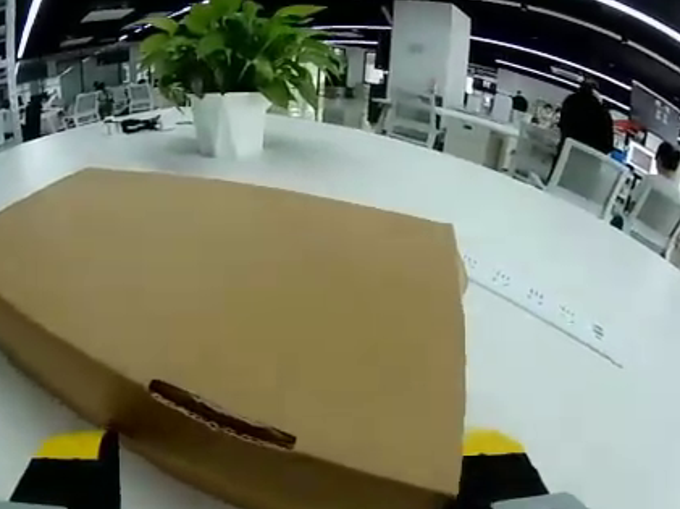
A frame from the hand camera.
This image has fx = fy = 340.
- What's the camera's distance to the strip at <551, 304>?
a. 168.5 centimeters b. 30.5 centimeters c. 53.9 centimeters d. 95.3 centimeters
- b
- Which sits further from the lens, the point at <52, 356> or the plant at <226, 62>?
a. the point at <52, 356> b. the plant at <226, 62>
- b
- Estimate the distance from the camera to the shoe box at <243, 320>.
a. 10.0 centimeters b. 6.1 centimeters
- a
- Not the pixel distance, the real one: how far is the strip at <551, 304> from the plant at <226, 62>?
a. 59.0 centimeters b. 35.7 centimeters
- a
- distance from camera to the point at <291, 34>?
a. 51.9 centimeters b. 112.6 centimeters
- a
